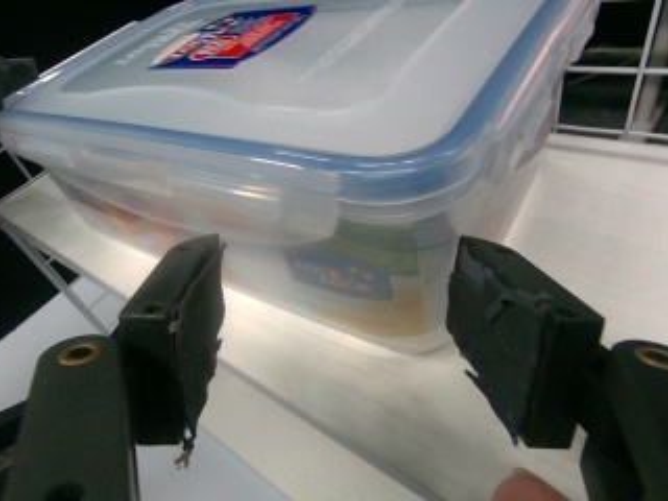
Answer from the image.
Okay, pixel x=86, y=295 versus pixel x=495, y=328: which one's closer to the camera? pixel x=495, y=328
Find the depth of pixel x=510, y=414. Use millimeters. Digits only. 82
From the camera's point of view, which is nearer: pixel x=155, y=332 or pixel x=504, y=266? pixel x=155, y=332
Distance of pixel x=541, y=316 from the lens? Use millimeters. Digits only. 74
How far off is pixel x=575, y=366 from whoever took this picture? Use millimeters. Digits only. 75
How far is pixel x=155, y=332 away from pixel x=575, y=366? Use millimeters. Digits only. 66
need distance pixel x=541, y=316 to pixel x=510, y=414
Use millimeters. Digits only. 20
